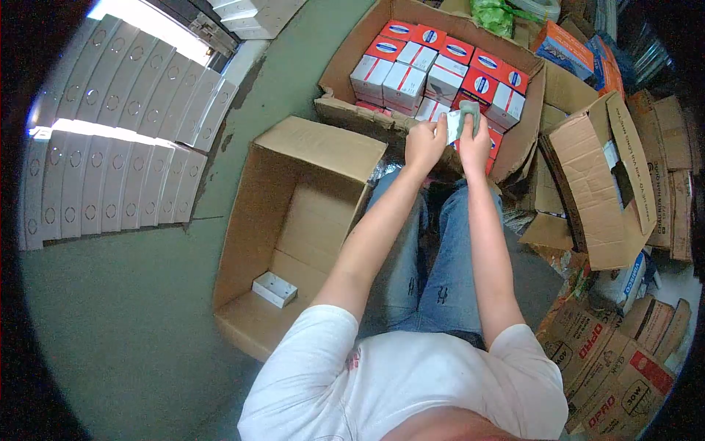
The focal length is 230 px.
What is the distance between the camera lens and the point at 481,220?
1.164 ft

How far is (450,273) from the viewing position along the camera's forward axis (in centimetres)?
44.0

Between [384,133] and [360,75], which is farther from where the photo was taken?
[360,75]

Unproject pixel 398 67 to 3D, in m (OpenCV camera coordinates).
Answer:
(0.118, -0.556, 0.639)

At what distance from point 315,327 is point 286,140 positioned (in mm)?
381

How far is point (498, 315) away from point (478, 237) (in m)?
0.139

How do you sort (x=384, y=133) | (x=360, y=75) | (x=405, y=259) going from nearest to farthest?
(x=405, y=259) < (x=384, y=133) < (x=360, y=75)

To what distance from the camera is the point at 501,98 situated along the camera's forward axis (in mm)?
601

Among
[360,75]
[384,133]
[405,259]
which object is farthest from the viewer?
[360,75]

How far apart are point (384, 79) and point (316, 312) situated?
2.398 ft

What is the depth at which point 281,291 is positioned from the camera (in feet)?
2.520

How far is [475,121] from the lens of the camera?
0.359 meters

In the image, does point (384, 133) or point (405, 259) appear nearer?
point (405, 259)

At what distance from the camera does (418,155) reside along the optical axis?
37.6 centimetres

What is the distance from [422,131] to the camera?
385 millimetres

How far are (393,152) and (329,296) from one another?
0.404 metres

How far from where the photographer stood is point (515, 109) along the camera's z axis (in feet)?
1.945

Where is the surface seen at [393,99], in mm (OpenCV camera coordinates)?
(106, -465, 734)

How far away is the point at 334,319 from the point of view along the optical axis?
0.254 meters

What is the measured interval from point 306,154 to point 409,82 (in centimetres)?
48.3

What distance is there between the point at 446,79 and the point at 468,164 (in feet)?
1.610

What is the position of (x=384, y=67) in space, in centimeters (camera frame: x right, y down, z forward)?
(6.7, -55.6, 64.4)
